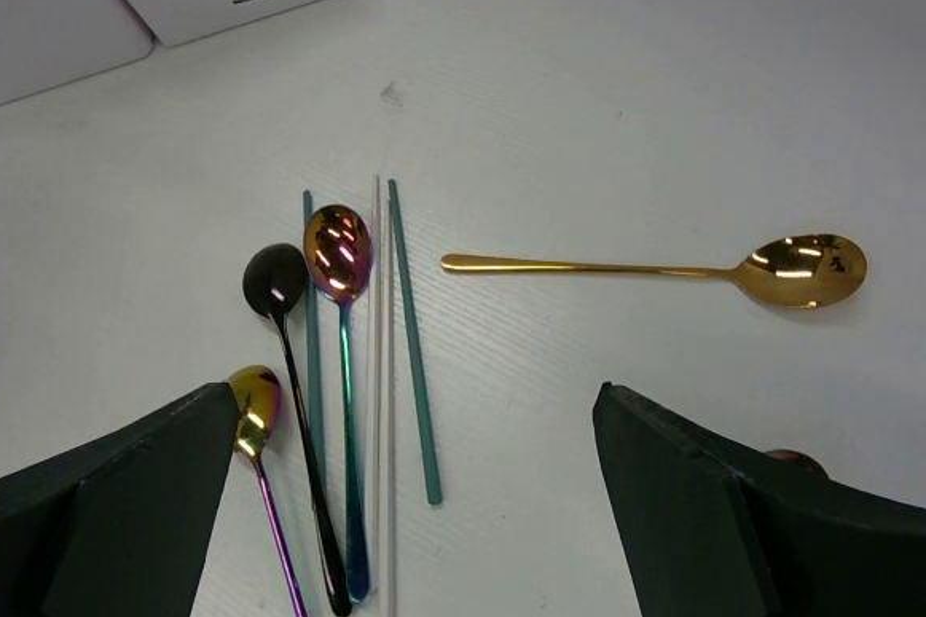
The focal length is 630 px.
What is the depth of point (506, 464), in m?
0.314
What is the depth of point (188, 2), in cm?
41.1
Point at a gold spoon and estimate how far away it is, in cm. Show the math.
Pixel: (655, 267)
Edges: (445, 271), (867, 271)
Apparent span = 867 - 445 = 422 px
True span ~ 20.5 cm
Distance from the camera = focal length * true span / apparent span = 630 * 20.5 / 422 = 30.6 cm
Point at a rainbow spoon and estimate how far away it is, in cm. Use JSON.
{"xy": [340, 249], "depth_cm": 34.5}
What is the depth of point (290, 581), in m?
0.306
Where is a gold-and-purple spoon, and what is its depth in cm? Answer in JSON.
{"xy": [257, 399], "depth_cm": 32.9}
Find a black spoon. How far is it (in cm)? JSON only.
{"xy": [276, 275], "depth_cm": 35.5}
